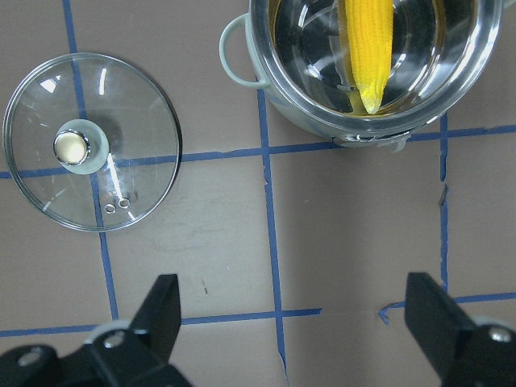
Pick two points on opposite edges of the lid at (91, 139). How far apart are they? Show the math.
Physical span ≈ 23.7 cm
Edge pixels: (91, 53), (91, 230)
Apparent span = 230 - 53 = 177 px
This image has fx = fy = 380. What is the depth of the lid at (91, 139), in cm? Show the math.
Distance from the camera = focal length * physical span / apparent span = 380 * 23.7 / 177 = 50.9 cm
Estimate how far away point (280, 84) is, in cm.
36.6
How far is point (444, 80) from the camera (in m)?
0.38
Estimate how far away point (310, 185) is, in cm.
51.2
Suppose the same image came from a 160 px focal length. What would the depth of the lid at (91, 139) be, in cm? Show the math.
Distance from the camera = focal length * physical span / apparent span = 160 * 23.7 / 177 = 21.4 cm
